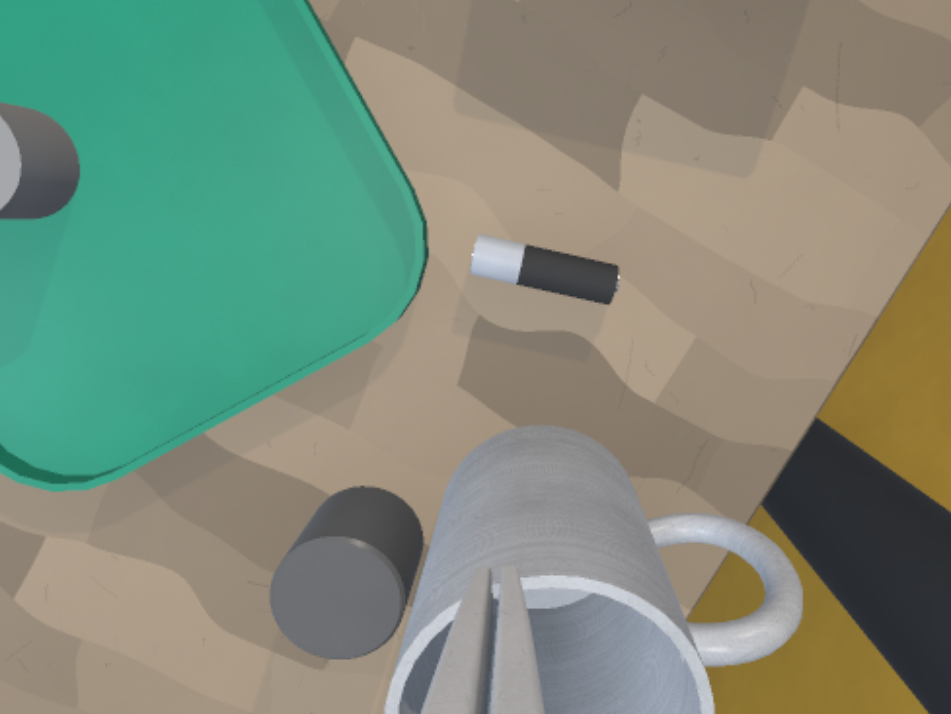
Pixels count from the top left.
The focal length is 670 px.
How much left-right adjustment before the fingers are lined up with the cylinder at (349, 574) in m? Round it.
0.05 to the left
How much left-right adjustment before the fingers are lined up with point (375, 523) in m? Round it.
0.05 to the left
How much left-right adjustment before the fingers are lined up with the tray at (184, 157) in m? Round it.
0.11 to the left
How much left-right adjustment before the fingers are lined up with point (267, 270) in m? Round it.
0.09 to the left
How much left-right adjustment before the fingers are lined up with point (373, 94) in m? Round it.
0.05 to the left
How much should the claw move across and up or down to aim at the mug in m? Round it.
0.03 to the right; 0.07 down
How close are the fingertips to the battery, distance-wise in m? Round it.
0.11
